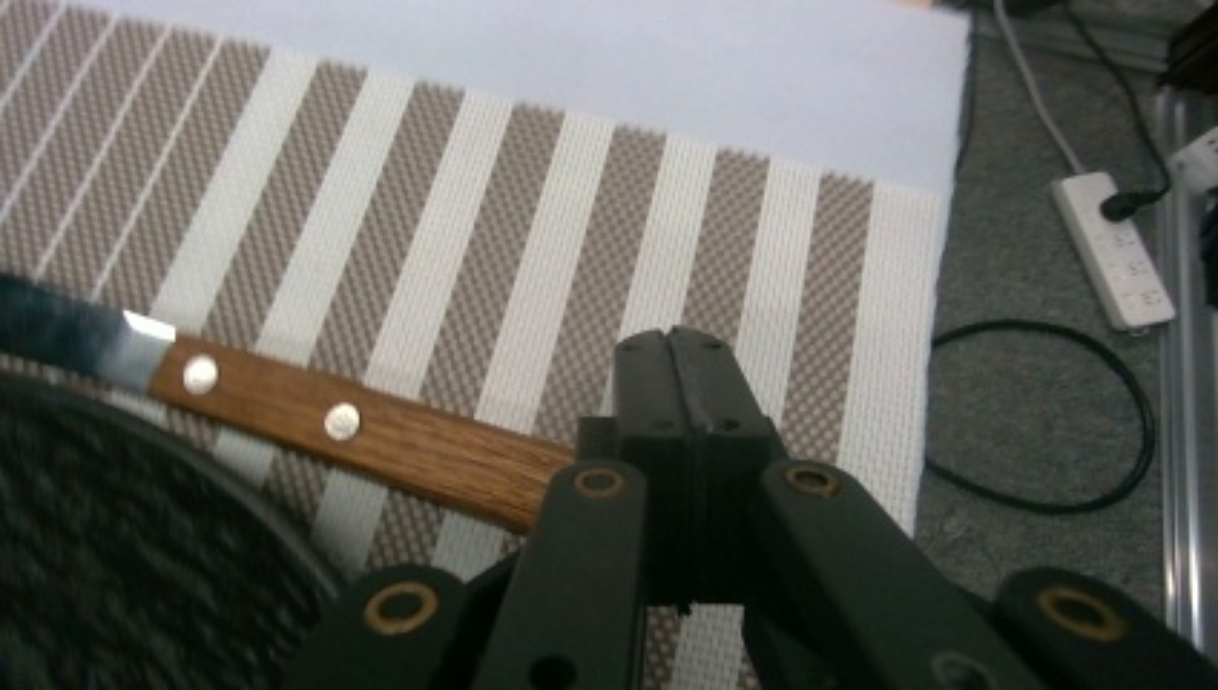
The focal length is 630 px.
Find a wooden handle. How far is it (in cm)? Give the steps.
Position in the image: (472, 467)
Opposite edges: (346, 465), (371, 392)
Size in the image = sqrt((371 - 346)**2 + (465 - 392)**2) = 77 px
True size ~ 1.3 cm
Depth = focal length * true size / size in the image = 630 * 1.3 / 77 = 10.6 cm
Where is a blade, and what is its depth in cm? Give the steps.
Position in the image: (107, 343)
Opposite edges: (68, 368), (88, 305)
Size in the image = sqrt((88 - 68)**2 + (368 - 305)**2) = 66 px
True size ~ 1.2 cm
Depth = focal length * true size / size in the image = 630 * 1.2 / 66 = 11.5 cm
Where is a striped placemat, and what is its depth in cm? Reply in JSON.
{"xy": [420, 237], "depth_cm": 12.6}
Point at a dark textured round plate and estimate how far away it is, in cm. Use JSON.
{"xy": [168, 587], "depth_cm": 9.1}
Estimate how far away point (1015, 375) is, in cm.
77.8
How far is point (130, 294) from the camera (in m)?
0.12
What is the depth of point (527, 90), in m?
0.14
